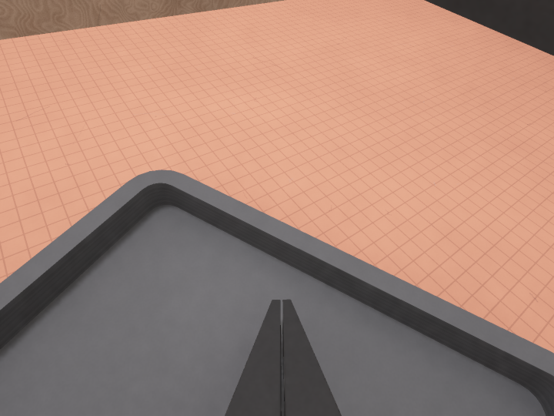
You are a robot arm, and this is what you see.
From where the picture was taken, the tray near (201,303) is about 11.2 centimetres away.
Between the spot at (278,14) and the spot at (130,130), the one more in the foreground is the spot at (130,130).
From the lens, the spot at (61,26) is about 41.0 centimetres away.
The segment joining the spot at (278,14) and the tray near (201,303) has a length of 29.8 centimetres.
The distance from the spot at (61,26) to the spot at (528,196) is 53.5 centimetres.
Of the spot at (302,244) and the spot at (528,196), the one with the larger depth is the spot at (528,196).
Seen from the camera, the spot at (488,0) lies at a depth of 41.9 centimetres.
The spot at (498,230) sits 15.3 centimetres from the camera.
